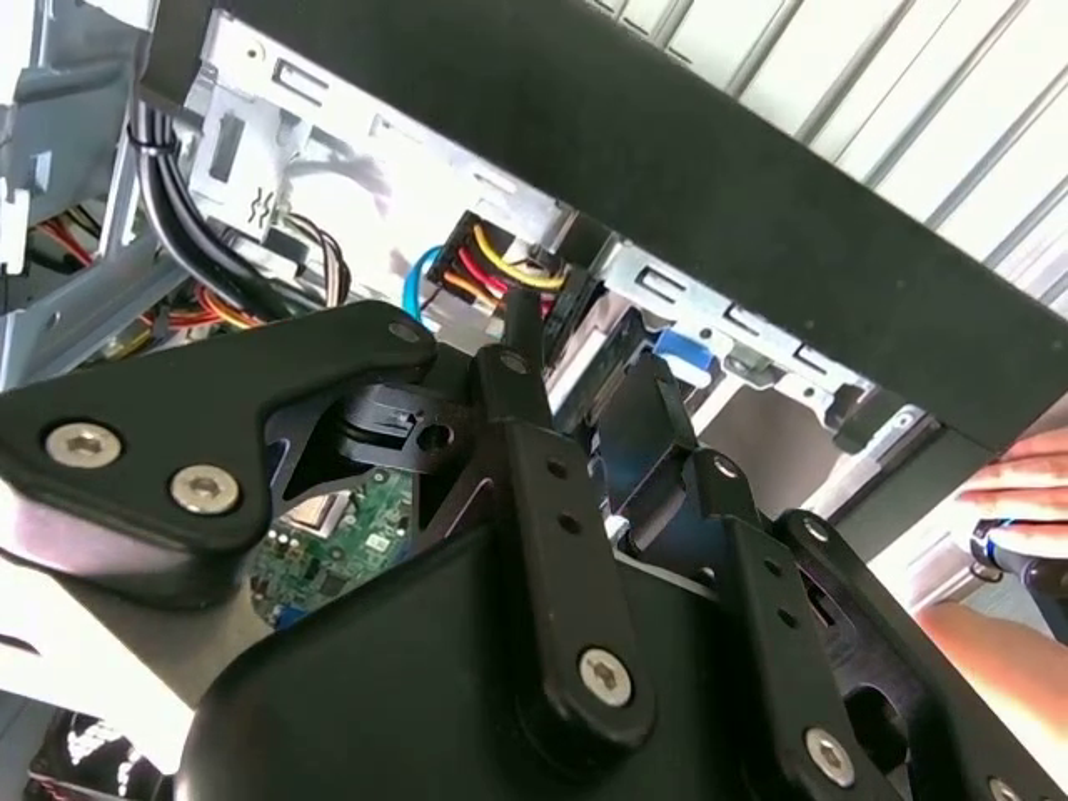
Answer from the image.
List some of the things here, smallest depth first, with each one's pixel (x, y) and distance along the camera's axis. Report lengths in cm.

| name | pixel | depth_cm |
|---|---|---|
| black cable bundle | [171, 211] | 19.7 |
| green circuit board | [297, 569] | 43.6 |

